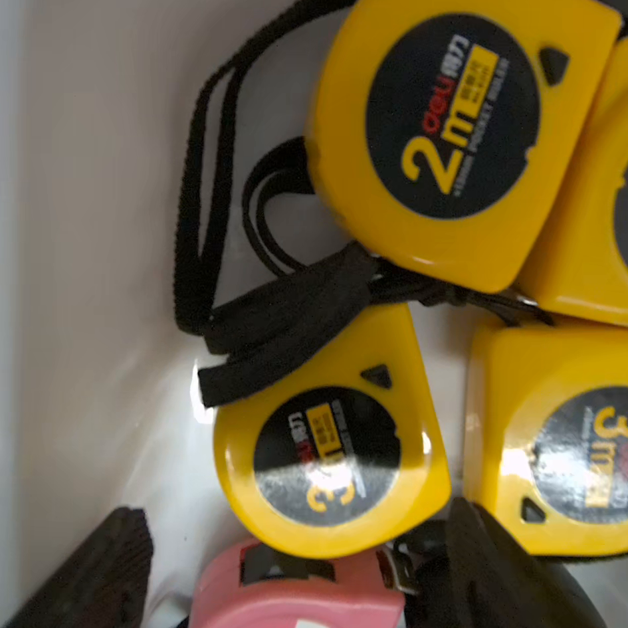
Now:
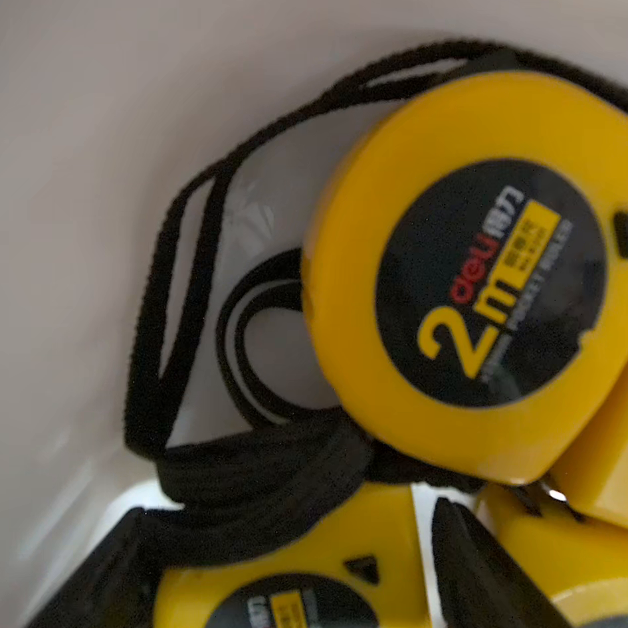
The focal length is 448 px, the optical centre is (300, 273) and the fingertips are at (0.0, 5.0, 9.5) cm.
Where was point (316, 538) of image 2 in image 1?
[337, 353]
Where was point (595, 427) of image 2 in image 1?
[549, 229]
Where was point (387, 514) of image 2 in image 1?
[391, 326]
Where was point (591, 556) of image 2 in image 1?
[560, 347]
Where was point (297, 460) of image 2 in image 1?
[318, 283]
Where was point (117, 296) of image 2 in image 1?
[161, 181]
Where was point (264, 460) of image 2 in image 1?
[290, 295]
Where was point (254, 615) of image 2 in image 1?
[295, 429]
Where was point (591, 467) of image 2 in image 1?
[550, 268]
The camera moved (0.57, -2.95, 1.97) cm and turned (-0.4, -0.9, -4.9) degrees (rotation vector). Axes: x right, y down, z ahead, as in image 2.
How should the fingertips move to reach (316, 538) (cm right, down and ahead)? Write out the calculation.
Same point in image 1: (337, 353)
Lens distortion: small
With the camera's turn undone = (337, 353) rotated by (0.4, 0.9, 4.9) degrees = (337, 353)
Disparity in y = 353 - 538 = -185 px
Pixels from centre = 353 - 273 = 80 px
Depth = (focal length * move down - pixels from centre * move ahead) / disparity = (448 * (-2.95) - 80 * 1.97) / (-185) = (-1321.6 - 157.6) / (-185) = -1479.2 / (-185) = 8.0 cm
Right of the camera: about 0.3 cm
Down from the camera: about 4.4 cm
From the fingertips = (right, down, depth) - fingertips = (0.3, 4.4, 8.0) - (0.0, 5.0, 9.5) = (0.3, -0.6, -1.5) cm
Between the fingers? maybe
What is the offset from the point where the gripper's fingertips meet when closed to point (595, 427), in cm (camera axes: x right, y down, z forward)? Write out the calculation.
Same point in image 1: (549, 229)
Lens distortion: small, but non-square pixels can throw off triangulation
Depth: about 7.5 cm
Right of the camera: about 5.0 cm
Down from the camera: about 2.4 cm
From the fingertips = (right, down, depth) - fingertips = (5.0, 2.4, 7.5) - (0.0, 5.0, 9.5) = (5.0, -2.6, -2.0) cm
Between the fingers? no
